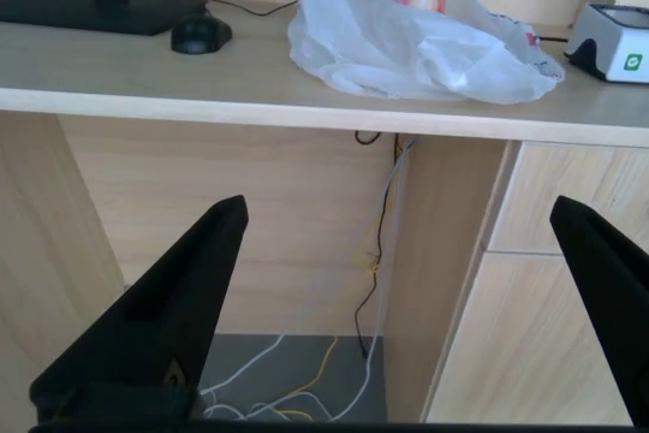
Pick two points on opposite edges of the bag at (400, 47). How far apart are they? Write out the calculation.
Actual size: about 28.7 cm
Opposite edges: (289, 42), (548, 55)
Size in the image = sqrt((548 - 289)^2 + (55 - 42)^2) = 259 px
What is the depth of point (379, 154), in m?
0.84
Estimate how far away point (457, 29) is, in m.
0.28
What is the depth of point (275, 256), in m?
1.04
